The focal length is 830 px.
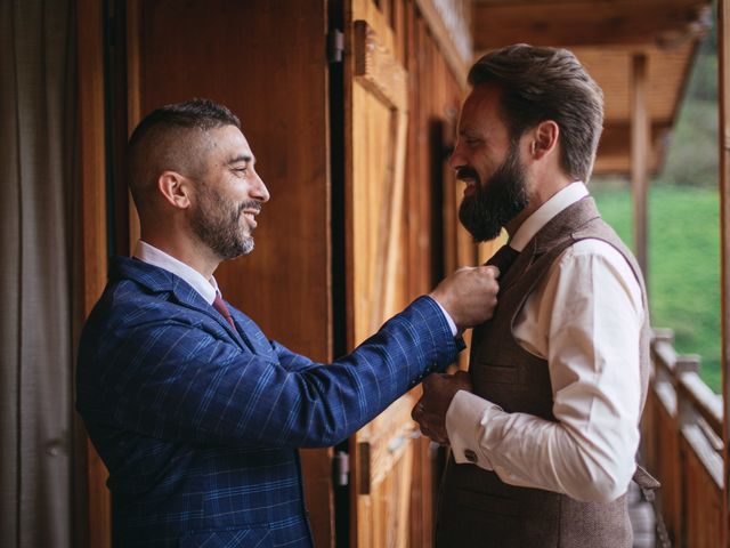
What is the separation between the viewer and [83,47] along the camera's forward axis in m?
2.30

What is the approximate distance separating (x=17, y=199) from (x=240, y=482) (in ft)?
3.65

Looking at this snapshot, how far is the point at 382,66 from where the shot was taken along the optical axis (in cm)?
270

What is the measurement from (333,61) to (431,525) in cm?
267

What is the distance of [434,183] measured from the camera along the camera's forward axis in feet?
14.2

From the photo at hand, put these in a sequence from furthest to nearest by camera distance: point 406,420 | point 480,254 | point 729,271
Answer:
point 480,254 > point 406,420 > point 729,271

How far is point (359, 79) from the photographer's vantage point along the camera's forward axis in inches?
97.6

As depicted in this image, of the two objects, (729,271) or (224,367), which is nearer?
(224,367)

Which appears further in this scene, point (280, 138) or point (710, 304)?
point (710, 304)

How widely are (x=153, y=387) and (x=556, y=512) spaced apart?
2.67 ft

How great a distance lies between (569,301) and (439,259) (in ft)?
9.89

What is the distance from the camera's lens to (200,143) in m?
1.87

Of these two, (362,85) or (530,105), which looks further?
(362,85)

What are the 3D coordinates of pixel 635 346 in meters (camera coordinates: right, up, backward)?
(0.49, -0.13, -1.48)

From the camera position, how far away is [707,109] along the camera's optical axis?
25891mm

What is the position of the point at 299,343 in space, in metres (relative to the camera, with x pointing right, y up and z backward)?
(-0.20, -0.21, -2.46)

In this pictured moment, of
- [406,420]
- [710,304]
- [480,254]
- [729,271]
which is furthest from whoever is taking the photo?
[710,304]

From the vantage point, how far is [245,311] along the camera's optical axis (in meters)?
2.51

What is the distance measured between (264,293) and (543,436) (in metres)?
1.23

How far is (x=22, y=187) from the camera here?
7.52ft

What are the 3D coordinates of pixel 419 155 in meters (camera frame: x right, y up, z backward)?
(0.26, 0.56, -3.89)

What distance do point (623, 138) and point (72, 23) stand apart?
11.1 meters

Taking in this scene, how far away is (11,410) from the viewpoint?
228 cm
